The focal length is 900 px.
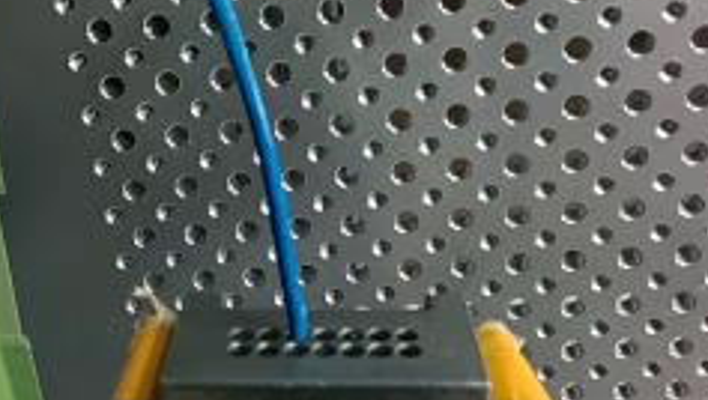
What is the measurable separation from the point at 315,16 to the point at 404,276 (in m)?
0.105

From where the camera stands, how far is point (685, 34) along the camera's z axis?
298 mm

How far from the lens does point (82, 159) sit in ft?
1.073

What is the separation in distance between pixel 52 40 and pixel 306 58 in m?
0.088

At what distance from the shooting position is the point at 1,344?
1.192 ft

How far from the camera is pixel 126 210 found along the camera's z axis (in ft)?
1.098

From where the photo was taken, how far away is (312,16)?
0.301m

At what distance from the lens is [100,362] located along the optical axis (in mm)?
365

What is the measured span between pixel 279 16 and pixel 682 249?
0.170 meters

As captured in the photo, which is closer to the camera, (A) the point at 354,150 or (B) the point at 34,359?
(A) the point at 354,150

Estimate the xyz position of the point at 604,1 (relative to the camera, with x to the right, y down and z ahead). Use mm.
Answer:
(81, -64, 296)

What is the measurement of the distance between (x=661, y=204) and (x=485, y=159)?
6.4 cm

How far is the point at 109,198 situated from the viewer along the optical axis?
33.3 cm

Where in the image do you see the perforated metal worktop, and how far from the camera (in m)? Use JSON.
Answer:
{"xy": [646, 132], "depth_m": 0.313}

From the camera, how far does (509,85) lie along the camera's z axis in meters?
0.309

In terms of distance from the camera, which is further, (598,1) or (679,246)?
(679,246)

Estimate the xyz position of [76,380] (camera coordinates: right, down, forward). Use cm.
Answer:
(-11.6, 7.5, 36.9)

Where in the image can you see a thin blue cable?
[255, 102]

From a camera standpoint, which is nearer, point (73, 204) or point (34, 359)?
point (73, 204)

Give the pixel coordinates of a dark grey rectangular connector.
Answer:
(321, 359)
